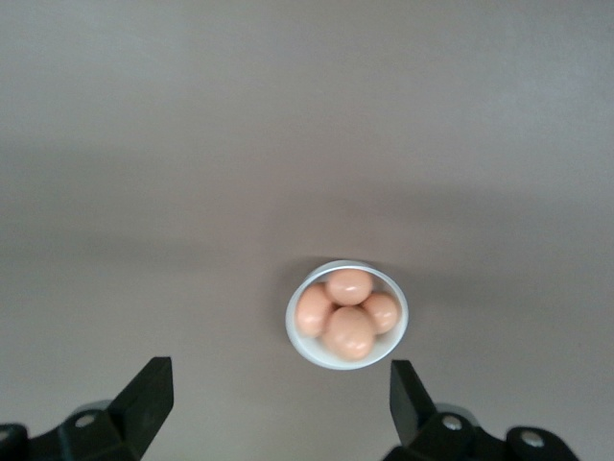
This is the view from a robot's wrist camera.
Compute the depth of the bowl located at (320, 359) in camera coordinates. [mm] I'd estimate 388 millimetres.
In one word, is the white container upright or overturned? Upright
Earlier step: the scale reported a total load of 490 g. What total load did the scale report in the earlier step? 490 g
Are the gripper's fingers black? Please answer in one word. Yes
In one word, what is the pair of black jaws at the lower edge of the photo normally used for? Gripping
